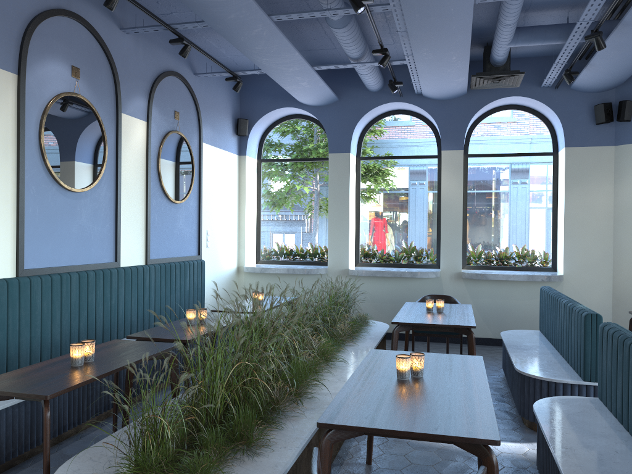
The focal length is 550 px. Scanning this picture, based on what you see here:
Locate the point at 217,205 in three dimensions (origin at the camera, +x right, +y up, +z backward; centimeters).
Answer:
(-137, 44, -763)

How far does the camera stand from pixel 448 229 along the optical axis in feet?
25.0

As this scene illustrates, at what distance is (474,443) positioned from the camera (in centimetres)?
203

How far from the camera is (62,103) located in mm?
4597

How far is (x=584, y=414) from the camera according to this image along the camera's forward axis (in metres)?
3.25

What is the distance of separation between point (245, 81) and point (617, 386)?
6732 mm

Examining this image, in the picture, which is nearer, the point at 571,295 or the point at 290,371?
the point at 290,371

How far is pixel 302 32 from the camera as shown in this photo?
653cm

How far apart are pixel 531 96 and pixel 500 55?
130 cm

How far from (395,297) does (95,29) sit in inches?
198

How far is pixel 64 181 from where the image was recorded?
15.2 ft

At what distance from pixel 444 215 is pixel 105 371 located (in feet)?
18.5

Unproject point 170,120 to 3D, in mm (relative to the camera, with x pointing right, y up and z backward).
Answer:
(-1687, 1357, -6352)

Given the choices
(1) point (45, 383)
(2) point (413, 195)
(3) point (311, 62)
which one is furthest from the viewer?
(2) point (413, 195)

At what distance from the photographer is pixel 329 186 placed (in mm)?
8033

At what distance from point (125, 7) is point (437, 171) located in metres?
4.74

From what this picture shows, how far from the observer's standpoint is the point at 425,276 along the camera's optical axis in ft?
24.3

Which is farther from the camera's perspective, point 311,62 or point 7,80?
point 311,62

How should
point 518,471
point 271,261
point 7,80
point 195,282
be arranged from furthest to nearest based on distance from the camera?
point 271,261 → point 195,282 → point 7,80 → point 518,471

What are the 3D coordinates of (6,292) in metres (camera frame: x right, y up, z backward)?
(-2.24, -0.40, -3.97)

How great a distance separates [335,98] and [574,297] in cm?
423

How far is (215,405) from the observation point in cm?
272

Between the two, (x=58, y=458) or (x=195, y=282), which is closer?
(x=58, y=458)
